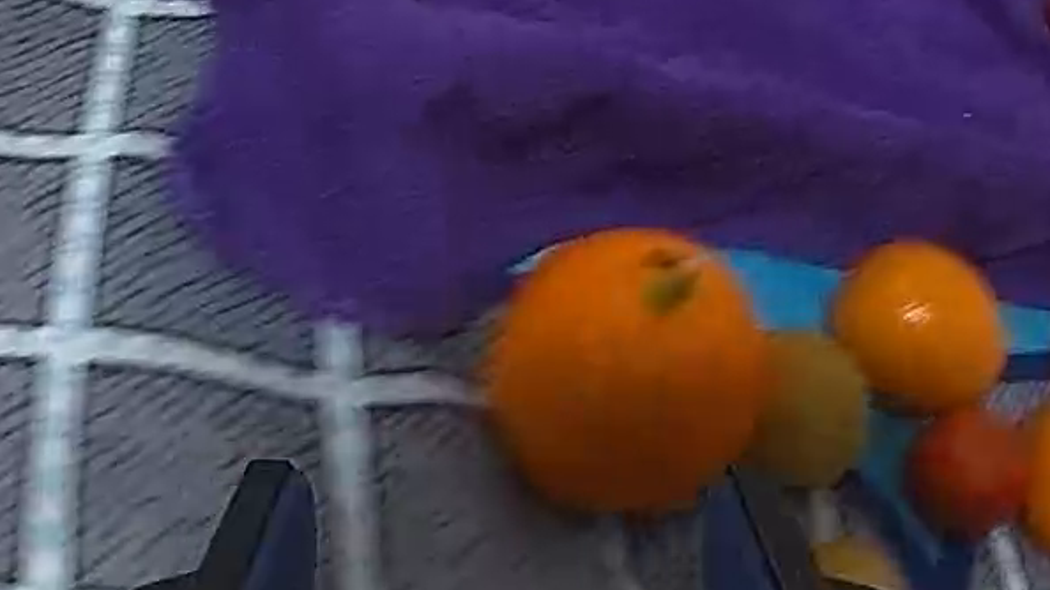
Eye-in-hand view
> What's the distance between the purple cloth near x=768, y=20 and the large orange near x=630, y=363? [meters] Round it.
0.14 meters
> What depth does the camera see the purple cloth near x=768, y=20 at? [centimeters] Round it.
26 centimeters
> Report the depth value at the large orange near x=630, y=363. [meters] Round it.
0.15 meters
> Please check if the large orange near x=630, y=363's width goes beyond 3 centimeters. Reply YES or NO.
YES
